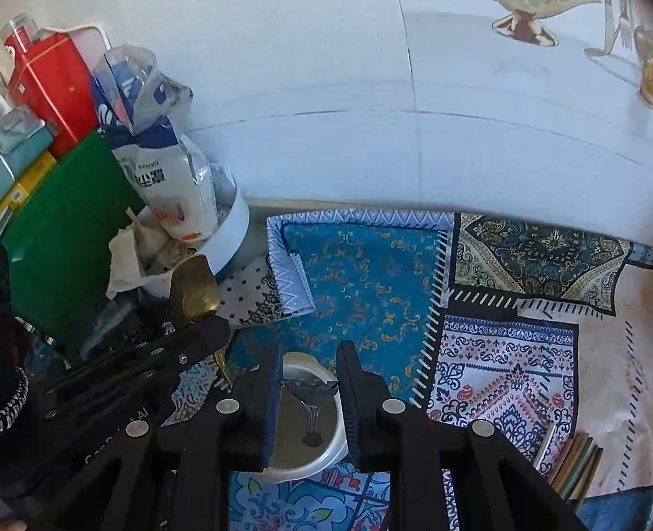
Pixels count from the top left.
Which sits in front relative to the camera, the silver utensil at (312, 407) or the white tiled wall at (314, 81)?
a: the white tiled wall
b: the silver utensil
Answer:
b
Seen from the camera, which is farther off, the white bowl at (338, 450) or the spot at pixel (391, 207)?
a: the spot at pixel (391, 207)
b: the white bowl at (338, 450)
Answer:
a
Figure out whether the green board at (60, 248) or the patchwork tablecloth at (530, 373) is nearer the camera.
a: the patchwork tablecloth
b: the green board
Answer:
a
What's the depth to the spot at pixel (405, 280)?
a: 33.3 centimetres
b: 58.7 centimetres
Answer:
a
